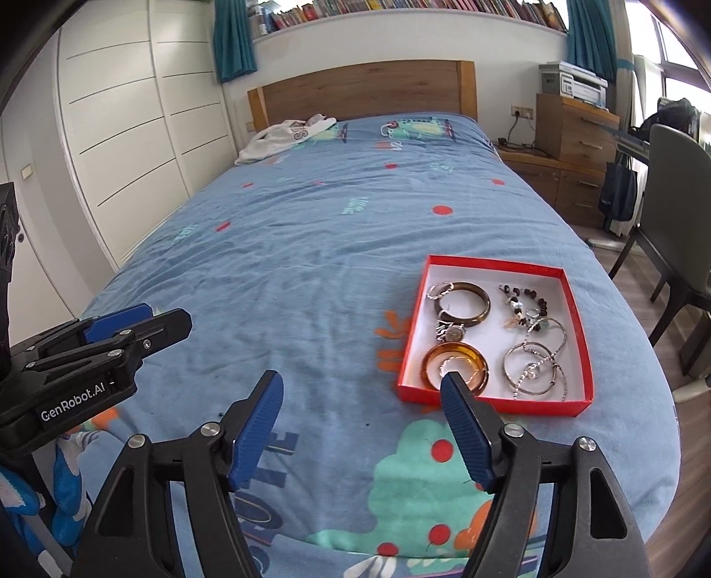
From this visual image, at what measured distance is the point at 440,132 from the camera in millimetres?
1141

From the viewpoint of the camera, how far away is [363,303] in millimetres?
370

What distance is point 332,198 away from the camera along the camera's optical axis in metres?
0.672

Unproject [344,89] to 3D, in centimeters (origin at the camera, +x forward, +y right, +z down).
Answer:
(139.7, -11.7, -140.7)

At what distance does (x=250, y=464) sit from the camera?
2.89 inches

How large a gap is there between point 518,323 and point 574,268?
19.9 cm

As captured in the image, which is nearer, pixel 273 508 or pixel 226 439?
pixel 226 439

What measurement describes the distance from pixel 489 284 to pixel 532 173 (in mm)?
1443

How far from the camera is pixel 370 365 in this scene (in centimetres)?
30.0

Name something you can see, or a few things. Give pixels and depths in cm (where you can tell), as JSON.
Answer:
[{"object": "wardrobe", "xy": [125, 147]}, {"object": "beaded bracelet", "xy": [525, 303]}, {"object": "small watch", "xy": [451, 331], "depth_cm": 30.5}, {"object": "amber bangle", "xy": [456, 363]}, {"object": "dark bangle", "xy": [462, 303]}, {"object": "red-rimmed box", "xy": [578, 320], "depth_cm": 24.9}]

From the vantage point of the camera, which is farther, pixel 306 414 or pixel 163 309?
pixel 163 309

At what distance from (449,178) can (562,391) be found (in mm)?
669

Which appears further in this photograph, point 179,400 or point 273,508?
point 179,400

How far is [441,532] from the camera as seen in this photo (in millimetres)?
165

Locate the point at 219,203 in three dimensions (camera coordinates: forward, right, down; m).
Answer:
(0.823, -0.500, -0.349)

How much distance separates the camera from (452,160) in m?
0.860

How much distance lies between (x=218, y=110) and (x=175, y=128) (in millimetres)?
532

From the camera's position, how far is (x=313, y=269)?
1.444 ft
